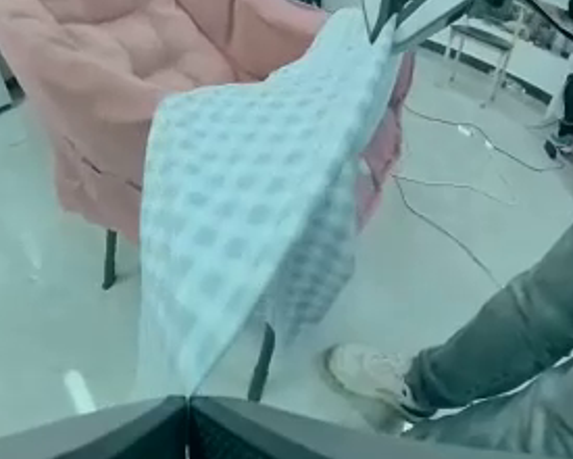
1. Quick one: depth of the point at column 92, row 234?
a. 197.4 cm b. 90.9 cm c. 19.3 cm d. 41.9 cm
b. 90.9 cm
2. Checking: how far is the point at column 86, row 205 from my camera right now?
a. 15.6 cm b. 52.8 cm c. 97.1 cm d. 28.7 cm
b. 52.8 cm
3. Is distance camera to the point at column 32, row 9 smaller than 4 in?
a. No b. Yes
a. No
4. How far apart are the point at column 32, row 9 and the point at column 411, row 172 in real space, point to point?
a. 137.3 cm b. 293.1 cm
a. 137.3 cm
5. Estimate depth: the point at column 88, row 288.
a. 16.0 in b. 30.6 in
b. 30.6 in
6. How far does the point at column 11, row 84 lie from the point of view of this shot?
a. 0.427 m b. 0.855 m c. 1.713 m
c. 1.713 m
